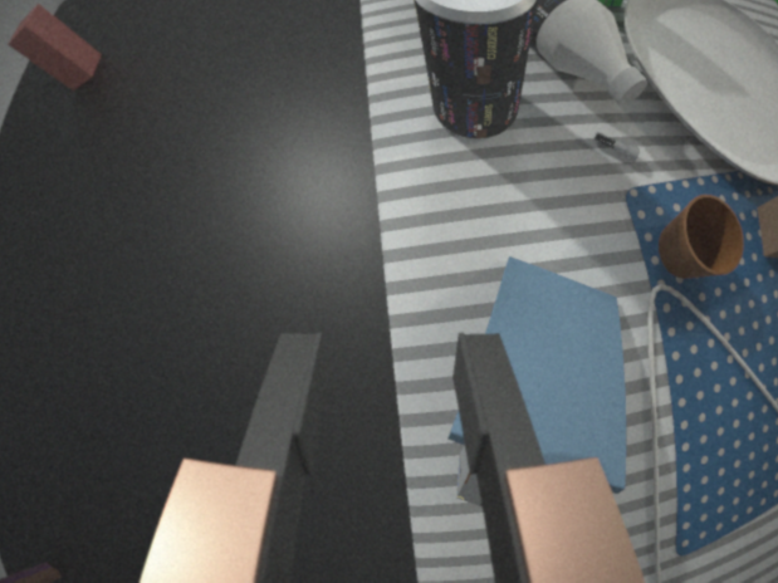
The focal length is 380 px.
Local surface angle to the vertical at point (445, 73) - 0 deg
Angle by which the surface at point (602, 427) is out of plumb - 45 deg
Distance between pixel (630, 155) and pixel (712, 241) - 8.8 cm
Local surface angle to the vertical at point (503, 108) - 0 deg
